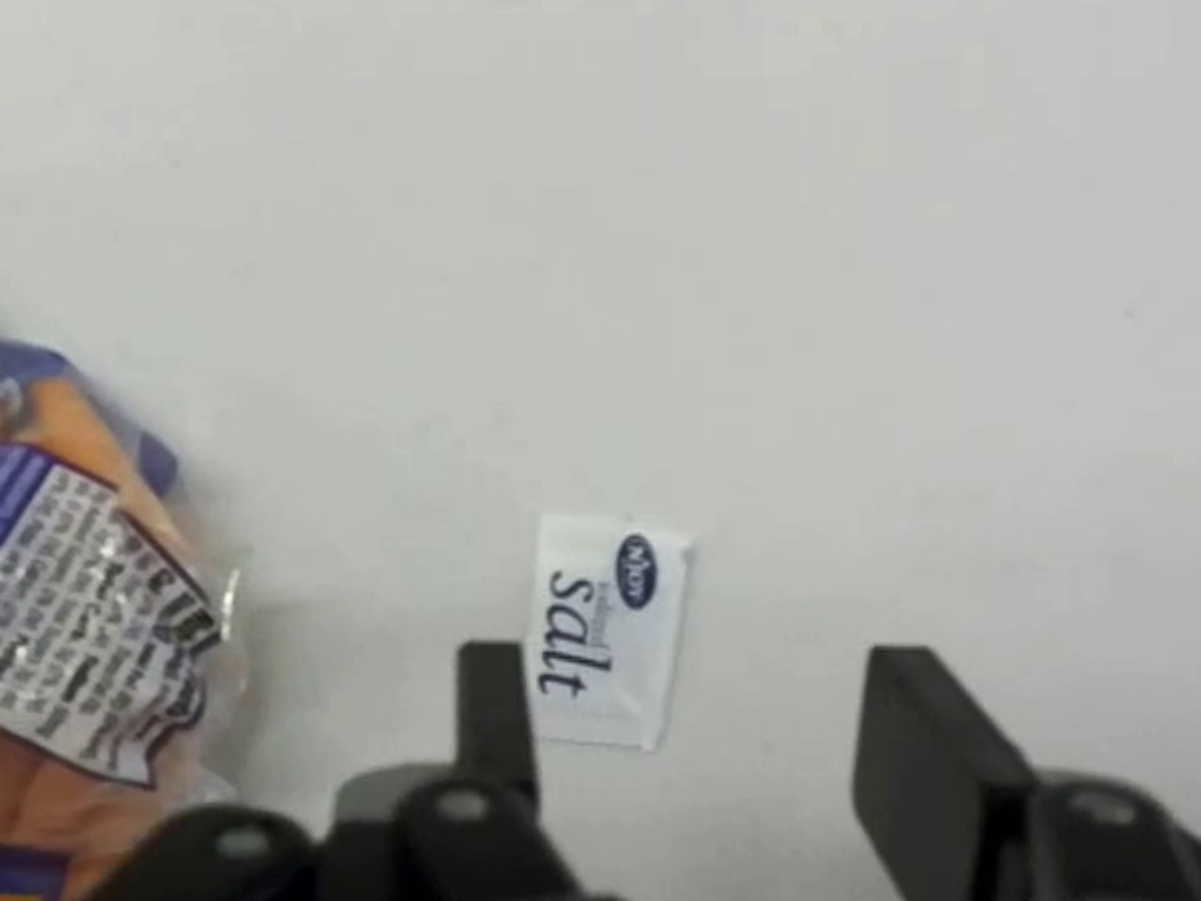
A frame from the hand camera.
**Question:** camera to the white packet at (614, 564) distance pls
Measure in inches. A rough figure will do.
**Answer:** The camera is 9 inches from the white packet at (614, 564).

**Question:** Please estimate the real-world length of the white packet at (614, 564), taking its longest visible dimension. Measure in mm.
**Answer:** Approximately 38 millimetres.

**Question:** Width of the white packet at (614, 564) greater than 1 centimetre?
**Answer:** Yes

